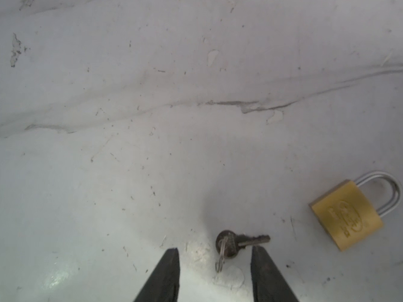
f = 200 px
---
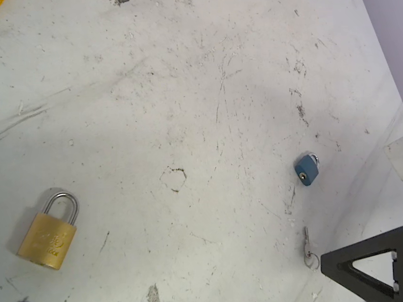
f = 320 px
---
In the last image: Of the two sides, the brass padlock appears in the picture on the left.
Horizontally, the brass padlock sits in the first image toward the right.
